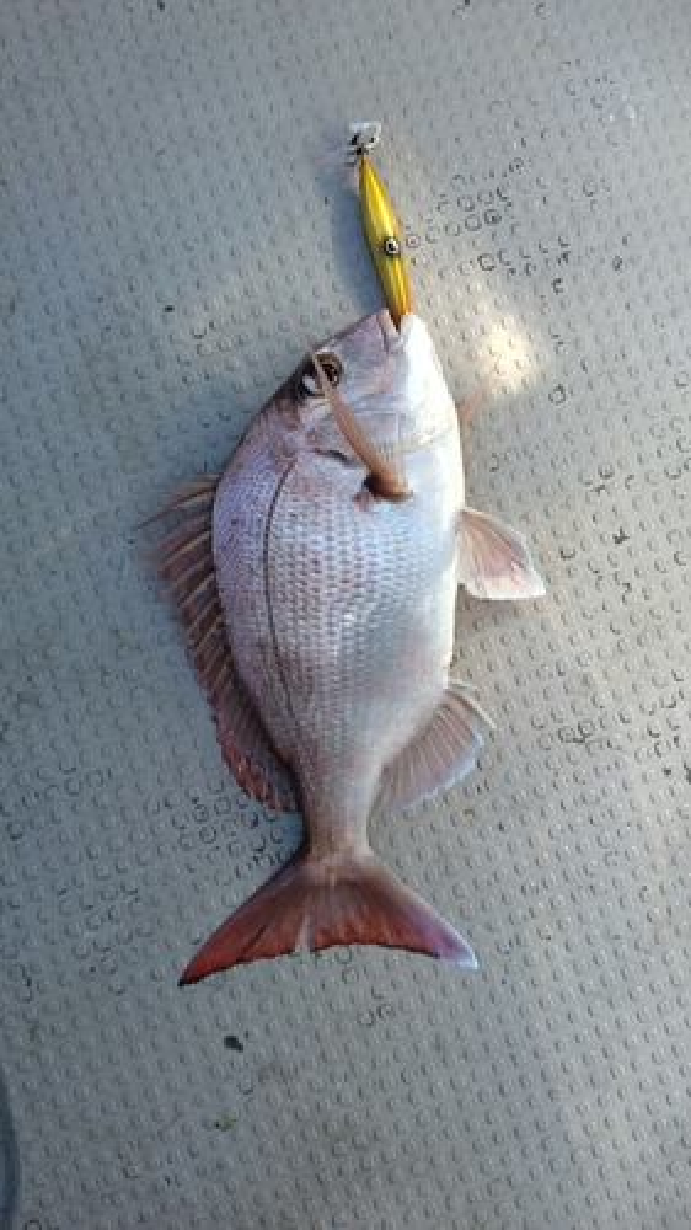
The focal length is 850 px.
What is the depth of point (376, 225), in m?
0.473
